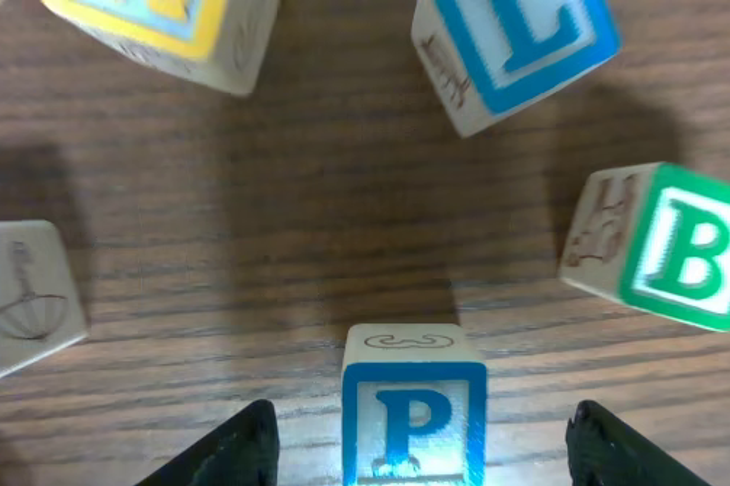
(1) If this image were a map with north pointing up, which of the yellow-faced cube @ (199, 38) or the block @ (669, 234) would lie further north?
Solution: The yellow-faced cube.
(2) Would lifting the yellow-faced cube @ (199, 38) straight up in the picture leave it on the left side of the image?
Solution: Yes.
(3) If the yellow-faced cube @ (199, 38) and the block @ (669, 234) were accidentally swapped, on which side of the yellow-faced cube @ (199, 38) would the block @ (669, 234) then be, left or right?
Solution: Left.
